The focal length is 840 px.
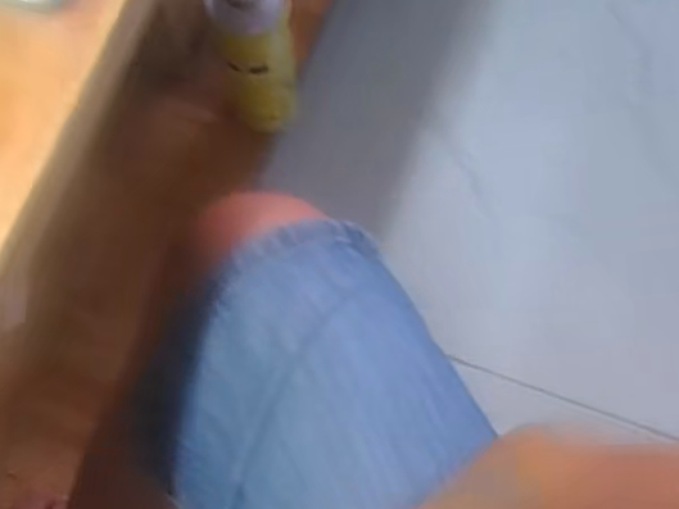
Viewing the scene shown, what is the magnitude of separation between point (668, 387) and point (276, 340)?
63.6 cm

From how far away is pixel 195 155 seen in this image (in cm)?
83.3

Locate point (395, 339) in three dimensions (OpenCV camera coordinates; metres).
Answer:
(0.028, 0.042, 0.417)

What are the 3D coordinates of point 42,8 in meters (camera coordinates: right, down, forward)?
(-0.081, -0.068, 0.228)

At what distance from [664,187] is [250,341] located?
68.0 centimetres

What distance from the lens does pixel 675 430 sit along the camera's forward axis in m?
0.888

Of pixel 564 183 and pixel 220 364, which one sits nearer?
pixel 220 364

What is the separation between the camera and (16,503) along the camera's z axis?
714 millimetres

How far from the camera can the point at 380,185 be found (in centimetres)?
92.6

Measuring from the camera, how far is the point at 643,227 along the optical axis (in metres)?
0.935

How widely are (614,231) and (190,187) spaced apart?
0.467m

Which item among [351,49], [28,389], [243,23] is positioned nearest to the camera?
[243,23]

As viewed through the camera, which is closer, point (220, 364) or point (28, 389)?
point (220, 364)

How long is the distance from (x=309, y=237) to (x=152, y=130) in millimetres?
401

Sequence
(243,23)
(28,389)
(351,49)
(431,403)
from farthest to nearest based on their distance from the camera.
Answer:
(351,49)
(28,389)
(243,23)
(431,403)

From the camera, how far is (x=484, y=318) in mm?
932

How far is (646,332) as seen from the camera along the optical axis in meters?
0.917

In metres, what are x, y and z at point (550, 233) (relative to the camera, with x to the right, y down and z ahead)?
(0.236, -0.023, 0.946)

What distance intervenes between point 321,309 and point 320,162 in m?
0.502

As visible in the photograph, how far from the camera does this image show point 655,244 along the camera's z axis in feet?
3.058

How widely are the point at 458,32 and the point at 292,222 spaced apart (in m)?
0.569

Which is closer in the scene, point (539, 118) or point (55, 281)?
point (55, 281)

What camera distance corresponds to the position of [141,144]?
77.9 cm
